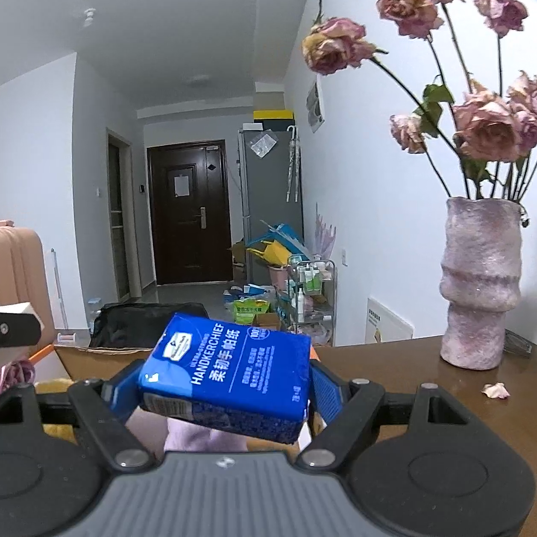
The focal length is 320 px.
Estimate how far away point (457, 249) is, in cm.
34.9
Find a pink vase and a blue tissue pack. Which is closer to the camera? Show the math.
Pink vase: at (482, 262), depth ~ 31.2 cm
Blue tissue pack: at (212, 374), depth ~ 12.3 cm
Depths: 12.3 < 31.2
Answer: blue tissue pack
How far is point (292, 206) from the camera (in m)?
2.847
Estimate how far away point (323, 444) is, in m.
0.062
